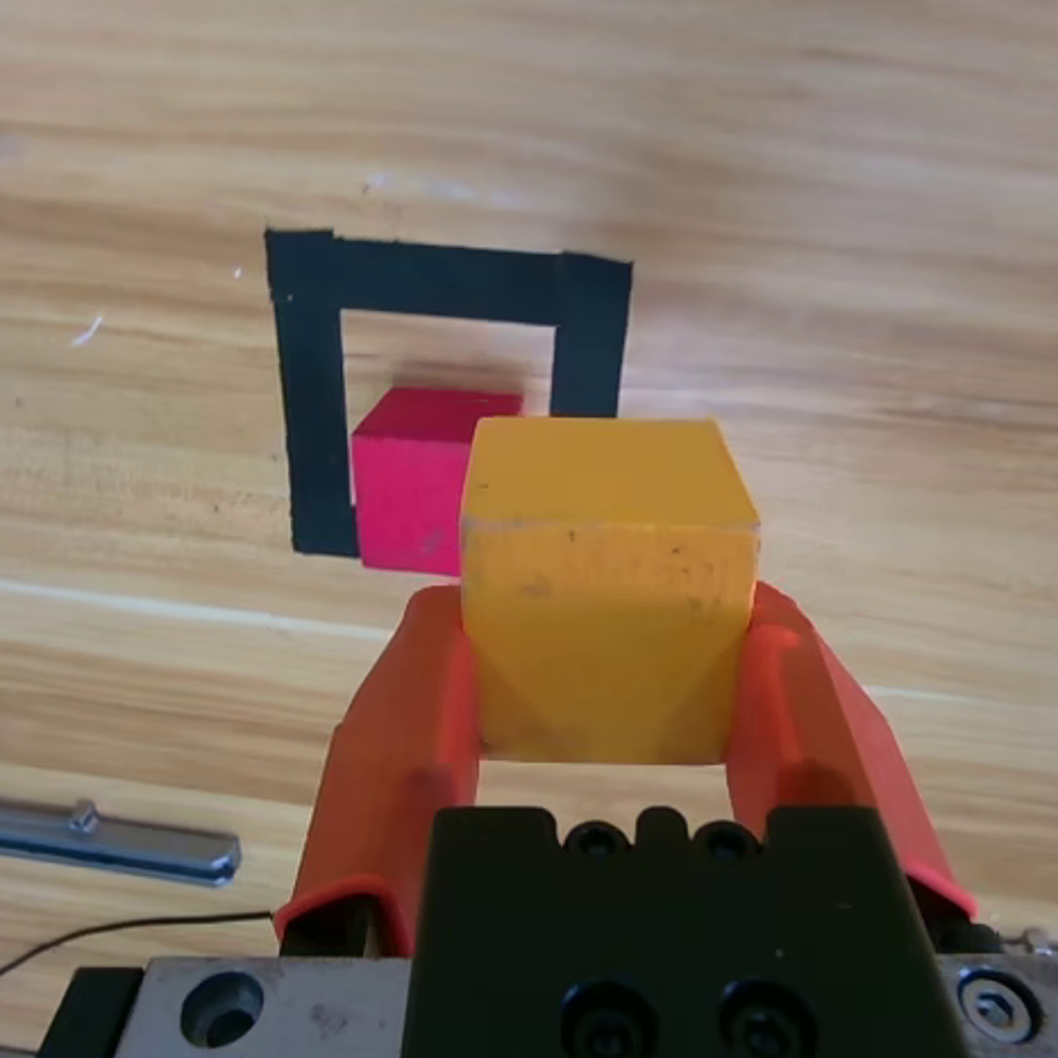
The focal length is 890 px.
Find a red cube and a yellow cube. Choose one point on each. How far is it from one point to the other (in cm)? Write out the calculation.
Red cube: pixel (412, 443), depth: about 22.6 cm
Yellow cube: pixel (609, 532), depth: about 12.2 cm
Gap across the image: about 5.1 cm
Depth gap = 22.6 - 12.2 = 10.4 cm
Distance = sqrt(gap across the image^2 + depth gap^2) = sqrt(5.1^2 + 10.4^2) = 11.6 cm
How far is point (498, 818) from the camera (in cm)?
8.2
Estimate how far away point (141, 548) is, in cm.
30.4
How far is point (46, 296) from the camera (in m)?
0.262
